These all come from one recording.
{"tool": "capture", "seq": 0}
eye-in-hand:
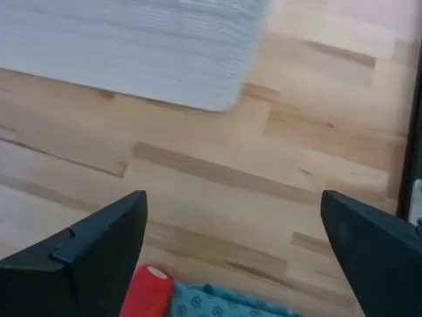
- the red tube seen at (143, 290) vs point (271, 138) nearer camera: The red tube seen at (143, 290).
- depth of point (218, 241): 28.6 cm.
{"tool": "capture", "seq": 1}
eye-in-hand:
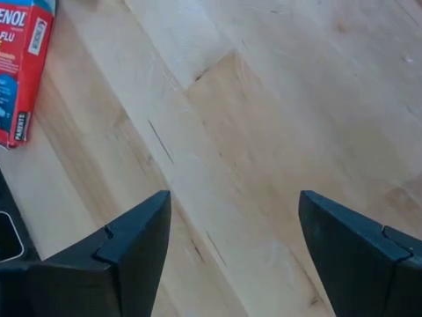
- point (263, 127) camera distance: 17.7 cm.
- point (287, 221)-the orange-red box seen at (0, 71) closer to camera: Point (287, 221).
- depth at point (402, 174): 15.0 cm.
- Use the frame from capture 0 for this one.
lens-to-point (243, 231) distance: 28.8 cm.
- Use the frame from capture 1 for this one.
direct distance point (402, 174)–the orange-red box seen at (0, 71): 30.5 cm.
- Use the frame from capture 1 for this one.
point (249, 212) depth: 18.0 cm.
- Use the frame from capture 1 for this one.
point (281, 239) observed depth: 17.2 cm.
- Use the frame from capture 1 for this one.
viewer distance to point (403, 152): 15.0 cm.
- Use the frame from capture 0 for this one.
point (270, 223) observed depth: 28.9 cm.
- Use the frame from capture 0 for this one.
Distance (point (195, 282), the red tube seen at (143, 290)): 5.1 cm.
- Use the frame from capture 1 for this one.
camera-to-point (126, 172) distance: 21.4 cm.
